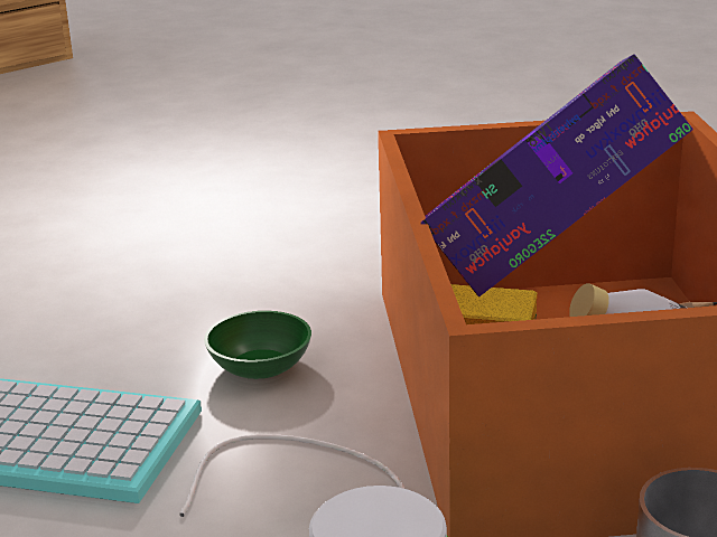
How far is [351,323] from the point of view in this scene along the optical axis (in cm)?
117.0

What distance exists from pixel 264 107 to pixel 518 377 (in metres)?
1.031

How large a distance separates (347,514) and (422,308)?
218mm

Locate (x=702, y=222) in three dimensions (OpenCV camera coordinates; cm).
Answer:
(31.4, -4.2, 113.2)

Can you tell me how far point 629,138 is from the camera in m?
0.939

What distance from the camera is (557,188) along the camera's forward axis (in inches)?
37.18

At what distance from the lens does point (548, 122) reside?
94.1 cm

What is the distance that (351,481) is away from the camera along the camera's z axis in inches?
37.07

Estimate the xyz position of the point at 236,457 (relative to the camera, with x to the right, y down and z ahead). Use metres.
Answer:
(-0.095, 0.148, 0.976)

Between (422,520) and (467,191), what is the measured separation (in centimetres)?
30.4

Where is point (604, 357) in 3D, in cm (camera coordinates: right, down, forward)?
(16.0, 5.8, 80.8)

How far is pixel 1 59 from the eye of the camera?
6.365 feet

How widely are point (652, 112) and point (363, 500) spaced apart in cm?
38.7

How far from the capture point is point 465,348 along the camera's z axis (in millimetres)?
795

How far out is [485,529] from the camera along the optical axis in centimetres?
85.8

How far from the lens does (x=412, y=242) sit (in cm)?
94.5

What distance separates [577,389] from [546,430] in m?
0.035

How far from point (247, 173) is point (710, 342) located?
82.6 cm
